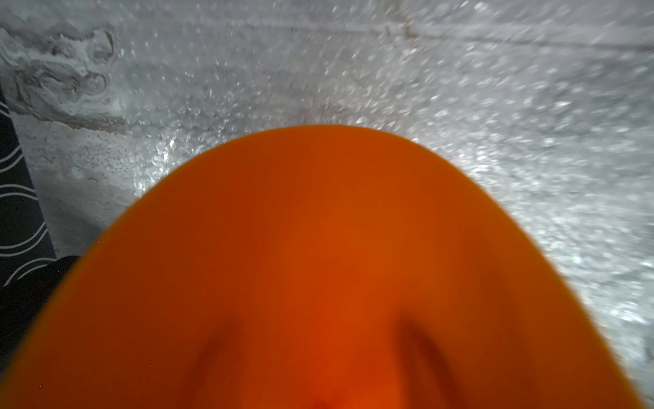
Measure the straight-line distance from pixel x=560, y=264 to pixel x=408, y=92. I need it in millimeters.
162 mm
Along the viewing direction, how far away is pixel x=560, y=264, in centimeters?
16.6 cm
